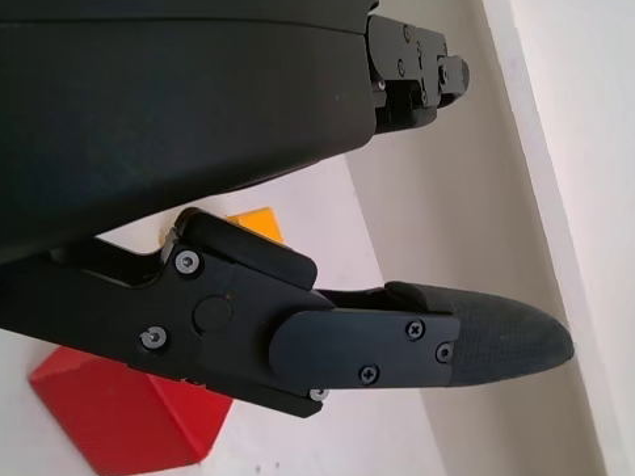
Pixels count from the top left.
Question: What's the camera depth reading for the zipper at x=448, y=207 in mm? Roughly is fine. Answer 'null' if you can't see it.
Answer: null

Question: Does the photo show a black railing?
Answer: no

